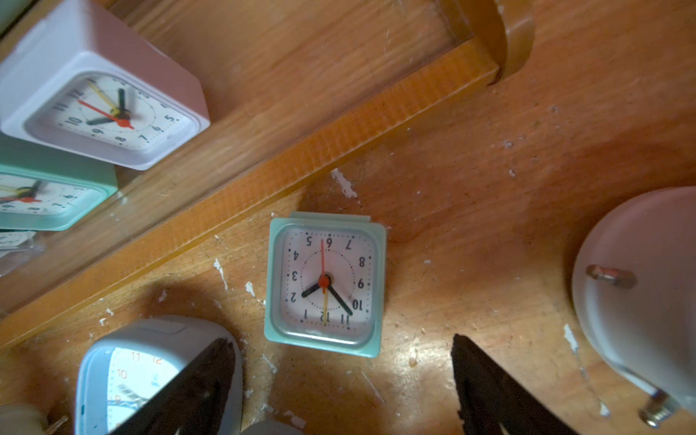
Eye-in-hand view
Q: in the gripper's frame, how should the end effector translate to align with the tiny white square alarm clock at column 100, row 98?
Left by 4.3 inches; up by 3.2 inches
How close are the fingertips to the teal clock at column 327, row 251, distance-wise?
1.7 inches
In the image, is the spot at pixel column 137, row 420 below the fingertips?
Yes
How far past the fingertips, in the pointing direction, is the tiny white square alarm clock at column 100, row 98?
2.2 inches
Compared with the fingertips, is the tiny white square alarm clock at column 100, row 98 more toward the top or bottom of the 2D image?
Top
